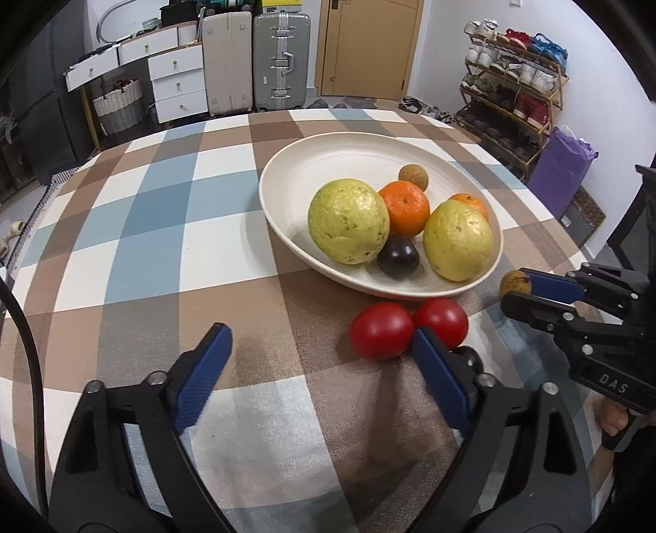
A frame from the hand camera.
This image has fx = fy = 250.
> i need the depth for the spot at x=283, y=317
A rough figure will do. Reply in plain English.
It's 0.14 m away.
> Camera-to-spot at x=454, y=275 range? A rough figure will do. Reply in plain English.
0.14 m.
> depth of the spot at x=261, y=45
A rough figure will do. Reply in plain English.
Close to 1.08 m.
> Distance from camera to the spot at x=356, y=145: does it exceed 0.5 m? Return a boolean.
False
